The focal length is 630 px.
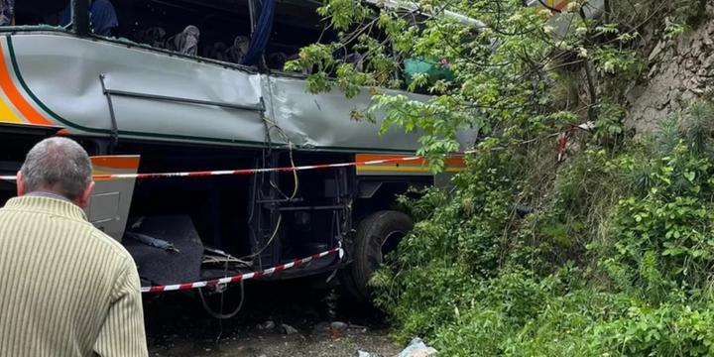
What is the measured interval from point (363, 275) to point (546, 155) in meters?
2.18

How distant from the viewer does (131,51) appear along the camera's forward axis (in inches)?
179

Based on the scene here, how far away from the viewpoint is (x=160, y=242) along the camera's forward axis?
488 cm

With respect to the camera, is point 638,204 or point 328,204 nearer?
point 638,204

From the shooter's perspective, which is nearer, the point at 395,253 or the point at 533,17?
the point at 533,17

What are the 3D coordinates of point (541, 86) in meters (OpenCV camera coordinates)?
(1.79, -0.89, 6.07)

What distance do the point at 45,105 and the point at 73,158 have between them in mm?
2652

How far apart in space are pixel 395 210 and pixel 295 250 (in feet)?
4.33

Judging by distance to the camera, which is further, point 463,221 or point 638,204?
point 463,221

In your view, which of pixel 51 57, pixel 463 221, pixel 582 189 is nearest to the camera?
pixel 51 57

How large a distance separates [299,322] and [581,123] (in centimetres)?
339

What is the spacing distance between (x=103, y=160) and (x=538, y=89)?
4.04m

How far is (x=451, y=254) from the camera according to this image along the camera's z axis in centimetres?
609

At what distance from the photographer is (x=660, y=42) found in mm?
5434

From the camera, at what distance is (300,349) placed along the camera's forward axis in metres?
5.55

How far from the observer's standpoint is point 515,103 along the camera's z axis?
6047mm

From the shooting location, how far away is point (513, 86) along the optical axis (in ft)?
19.7

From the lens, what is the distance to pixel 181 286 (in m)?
4.79

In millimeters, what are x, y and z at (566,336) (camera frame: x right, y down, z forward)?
(1344, 1013, 4012)

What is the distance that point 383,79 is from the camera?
629cm

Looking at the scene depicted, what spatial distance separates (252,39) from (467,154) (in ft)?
8.44

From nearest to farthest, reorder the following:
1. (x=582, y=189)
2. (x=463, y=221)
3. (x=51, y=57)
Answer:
(x=51, y=57), (x=582, y=189), (x=463, y=221)

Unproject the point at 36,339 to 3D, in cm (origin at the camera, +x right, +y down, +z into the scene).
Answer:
(-81, 40, 157)
